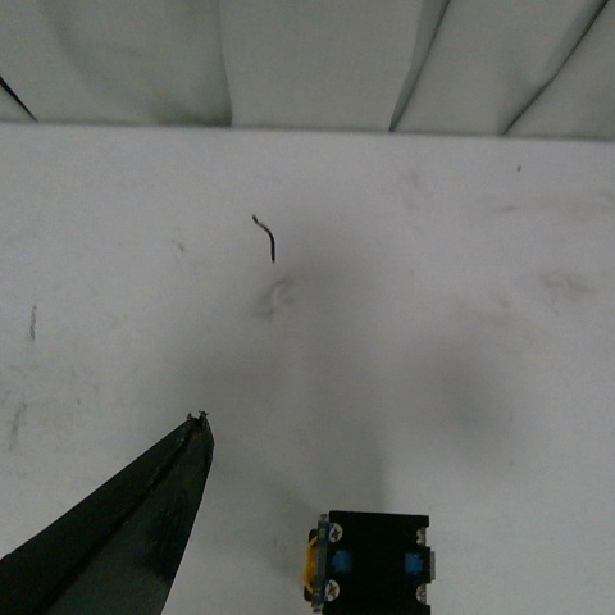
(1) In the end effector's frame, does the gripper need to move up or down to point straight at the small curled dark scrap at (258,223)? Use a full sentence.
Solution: For pointing at the small curled dark scrap at (258,223), the required vertical shift in the gripper's own frame is down.
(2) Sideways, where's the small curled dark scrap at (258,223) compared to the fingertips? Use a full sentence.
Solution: For the fingers to line up with the small curled dark scrap at (258,223), the hand should shift 7.2 cm left.
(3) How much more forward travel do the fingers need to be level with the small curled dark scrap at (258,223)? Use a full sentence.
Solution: Counting only the direction the gripper points, the small curled dark scrap at (258,223) is ahead of the jaw tips by 21.2 cm.
